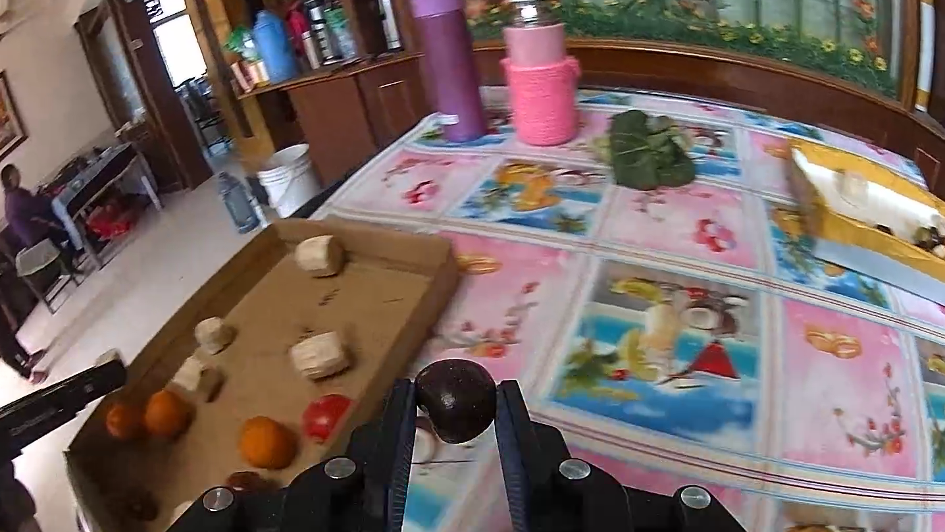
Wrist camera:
the dark round fruit at (455, 390)_width ... 2.3 cm
depth reading for the purple flask at (436, 1) ... 38.9 cm
the cardboard tray at (396, 284) camera depth ... 31.4 cm
